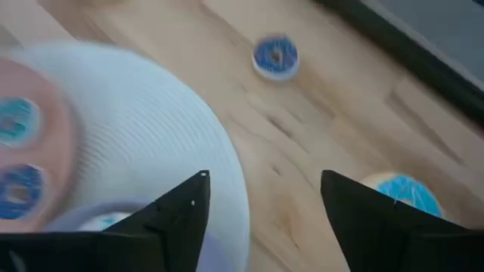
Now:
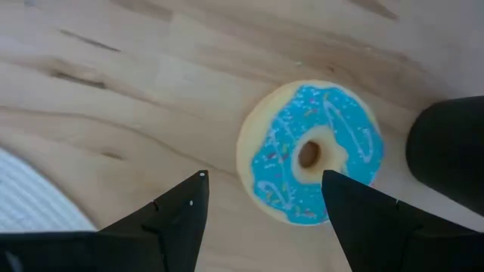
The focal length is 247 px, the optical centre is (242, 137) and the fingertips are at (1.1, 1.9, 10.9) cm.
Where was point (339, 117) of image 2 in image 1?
[419, 199]
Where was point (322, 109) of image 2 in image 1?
[410, 191]
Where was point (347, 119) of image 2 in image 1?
[424, 202]
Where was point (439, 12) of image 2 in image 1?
out of view
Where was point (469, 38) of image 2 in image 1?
out of view
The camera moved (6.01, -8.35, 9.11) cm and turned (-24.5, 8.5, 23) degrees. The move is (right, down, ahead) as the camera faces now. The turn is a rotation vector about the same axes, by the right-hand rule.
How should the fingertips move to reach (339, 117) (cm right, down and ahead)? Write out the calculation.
In image 1: (419, 199)
Lens distortion: small
Corrected for the turn = (419, 199) rotated by (24.5, -8.5, -23) degrees = (364, 30)
Shift in y = 30 - 117 = -87 px
Pixels from centre = 30 - 137 = -107 px
Depth = (focal length · move down - pixels from centre · move ahead) / shift = (247 · (-8.35) - (-107) · 9.11) / (-87) = (-2062.45 - (-974.77)) / (-87) = -1087.68 / (-87) = 12.5 cm
Right of the camera = (x - centre x) · depth / focal length = (339 - 242) · 12.5 / 247 = 4.9 cm
Down from the camera = (y - centre y) · depth / focal length = (117 - 137) · 12.5 / 247 = -1.0 cm
From the fingertips = (right, down, depth) - fingertips = (4.9, -1.0, 12.5) - (1.1, 1.9, 10.9) = (3.8, -2.9, 1.6) cm
Would closing now pinch that exact spot? no
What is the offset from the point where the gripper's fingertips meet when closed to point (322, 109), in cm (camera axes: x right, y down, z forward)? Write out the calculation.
In image 1: (410, 191)
Lens distortion: small
Corrected for the turn = (410, 191) rotated by (24.5, -8.5, -23) degrees = (355, 25)
Shift in y = 25 - 109 = -84 px
Pixels from centre = 25 - 137 = -112 px
Depth = (focal length · move down - pixels from centre · move ahead) / shift = (247 · (-8.35) - (-112) · 9.11) / (-84) = (-2062.45 - (-1020.32)) / (-84) = -1042.13 / (-84) = 12.4 cm
Right of the camera = (x - centre x) · depth / focal length = (322 - 242) · 12.4 / 247 = 4.0 cm
Down from the camera = (y - centre y) · depth / focal length = (109 - 137) · 12.4 / 247 = -1.4 cm
From the fingertips = (right, down, depth) - fingertips = (4.0, -1.4, 12.4) - (1.1, 1.9, 10.9) = (2.9, -3.3, 1.5) cm
Would closing now pinch that exact spot? no
